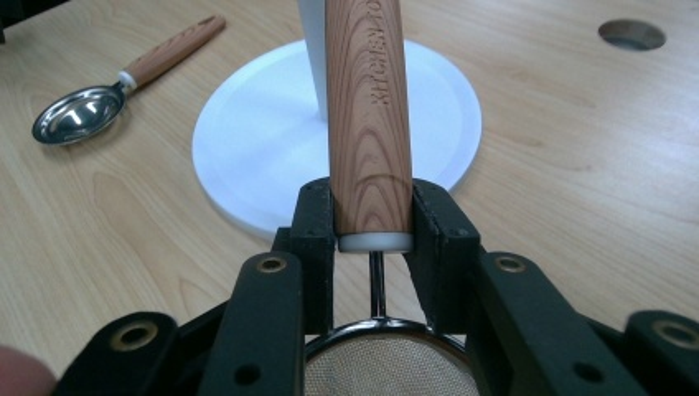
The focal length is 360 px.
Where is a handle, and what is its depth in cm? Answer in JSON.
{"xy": [368, 89], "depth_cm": 10.0}
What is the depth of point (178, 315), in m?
0.20
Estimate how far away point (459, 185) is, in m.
0.23
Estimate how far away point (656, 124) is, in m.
0.24
